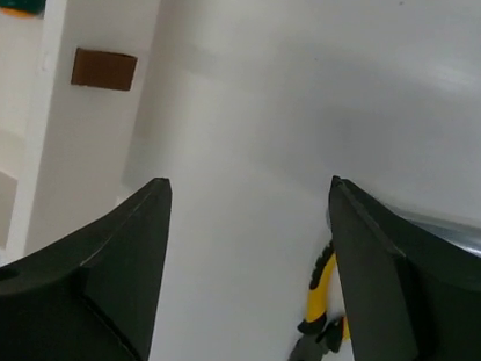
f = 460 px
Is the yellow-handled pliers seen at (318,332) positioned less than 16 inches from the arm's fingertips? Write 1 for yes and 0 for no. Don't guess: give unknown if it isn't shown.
1
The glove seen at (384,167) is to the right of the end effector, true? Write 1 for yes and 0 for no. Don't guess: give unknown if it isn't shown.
unknown
